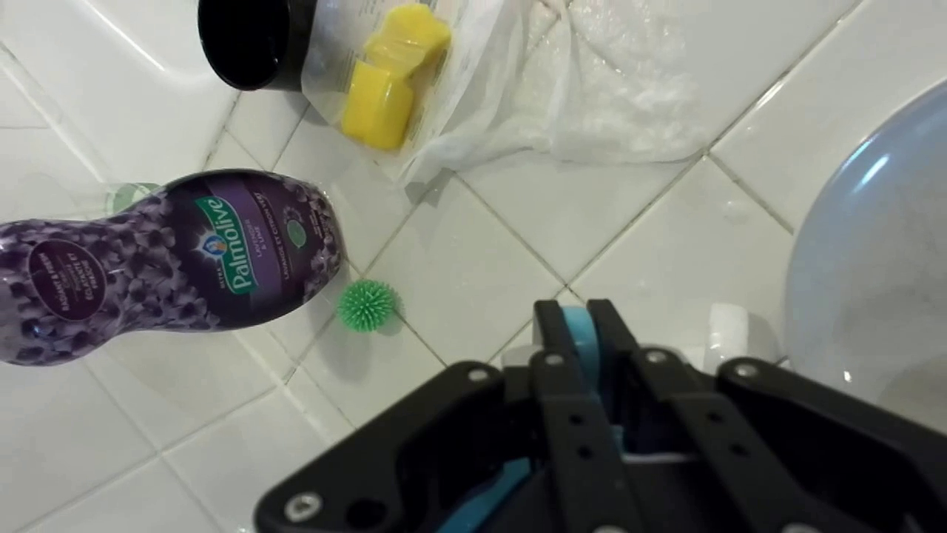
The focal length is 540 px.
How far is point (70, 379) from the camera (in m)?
0.37
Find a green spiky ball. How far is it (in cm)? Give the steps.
Pixel: (370, 298)
Edges: (345, 325), (386, 284)
Apparent span = √((386 - 345)² + (325 - 284)²) = 58 px
Real span ≈ 4.1 cm
Distance from the camera = focal length × real span / apparent span = 540 × 4.1 / 58 = 38.2 cm
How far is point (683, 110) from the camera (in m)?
0.29
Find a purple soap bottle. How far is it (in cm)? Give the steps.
Pixel: (215, 256)
Edges: (150, 195), (176, 330)
Apparent span = √((176 - 150)² + (330 - 195)²) = 137 px
Real span ≈ 7.5 cm
Distance from the camera = focal length × real span / apparent span = 540 × 7.5 / 137 = 29.6 cm
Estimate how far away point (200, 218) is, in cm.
31.1
